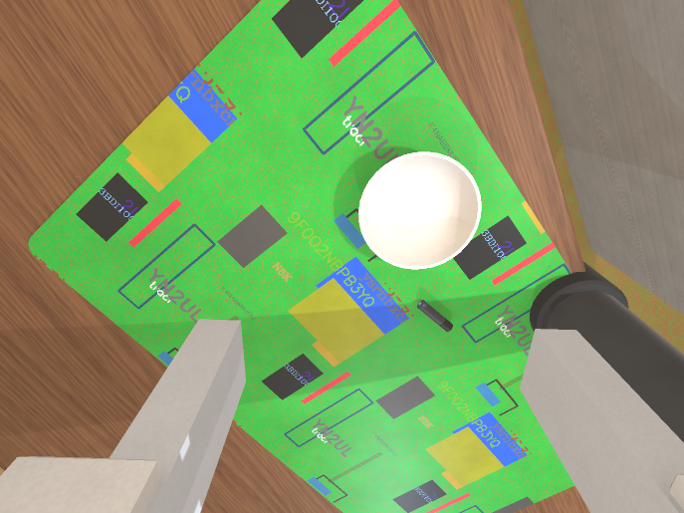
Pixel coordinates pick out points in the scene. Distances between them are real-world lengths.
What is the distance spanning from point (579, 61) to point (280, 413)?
99.2 centimetres

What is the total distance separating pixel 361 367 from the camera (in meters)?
0.45

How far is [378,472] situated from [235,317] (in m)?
0.29

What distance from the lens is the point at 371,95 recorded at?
33.4cm

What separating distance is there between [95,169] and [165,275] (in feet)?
0.39

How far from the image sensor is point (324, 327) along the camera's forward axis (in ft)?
1.41

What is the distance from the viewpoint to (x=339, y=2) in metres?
0.31

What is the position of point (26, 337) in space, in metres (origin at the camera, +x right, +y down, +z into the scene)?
(-0.354, 0.091, 0.445)

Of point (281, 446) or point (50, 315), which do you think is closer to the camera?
point (50, 315)

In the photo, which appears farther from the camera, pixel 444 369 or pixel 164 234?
pixel 444 369

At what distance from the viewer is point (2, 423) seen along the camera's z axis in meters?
0.50

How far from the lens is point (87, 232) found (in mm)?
391

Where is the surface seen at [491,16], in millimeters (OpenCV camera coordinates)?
(117, -188, 311)

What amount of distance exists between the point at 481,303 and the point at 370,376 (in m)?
0.15

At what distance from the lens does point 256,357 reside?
44.7 cm

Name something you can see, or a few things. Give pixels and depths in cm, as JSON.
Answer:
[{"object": "bowl", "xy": [419, 210], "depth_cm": 37.0}, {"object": "battery", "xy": [435, 316], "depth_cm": 40.8}]

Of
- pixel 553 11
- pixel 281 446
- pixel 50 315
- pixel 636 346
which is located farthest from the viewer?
pixel 553 11

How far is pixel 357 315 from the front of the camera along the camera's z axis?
0.42 meters
